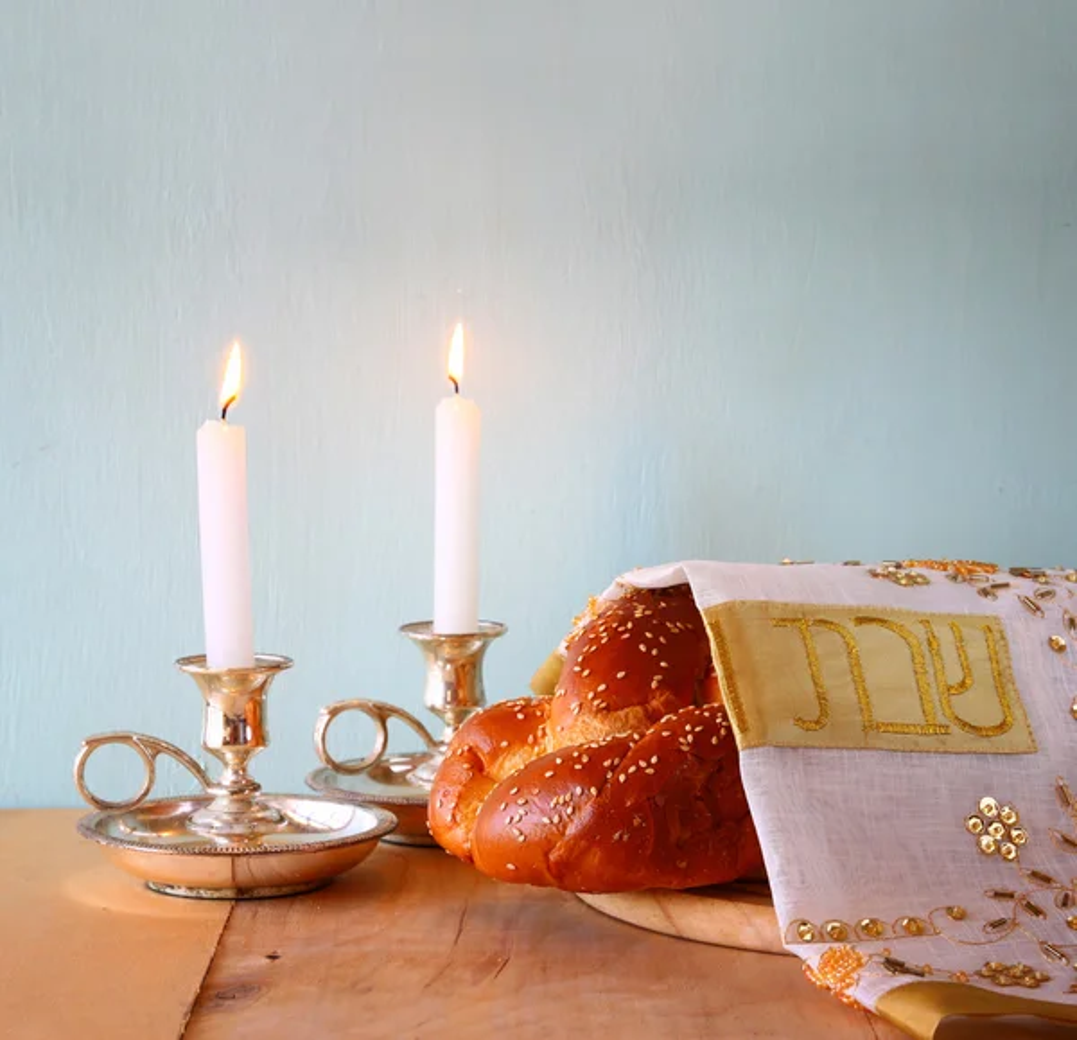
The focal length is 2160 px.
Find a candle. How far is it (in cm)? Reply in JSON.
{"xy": [227, 530], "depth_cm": 91.5}
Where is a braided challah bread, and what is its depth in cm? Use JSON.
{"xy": [605, 766], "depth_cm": 84.0}
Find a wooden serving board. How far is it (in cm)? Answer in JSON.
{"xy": [700, 915], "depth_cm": 84.5}
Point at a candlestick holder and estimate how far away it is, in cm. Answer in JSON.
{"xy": [228, 805], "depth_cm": 93.4}
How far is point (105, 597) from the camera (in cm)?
108.8
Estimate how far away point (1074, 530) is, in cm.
108.0
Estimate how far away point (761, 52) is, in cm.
107.9
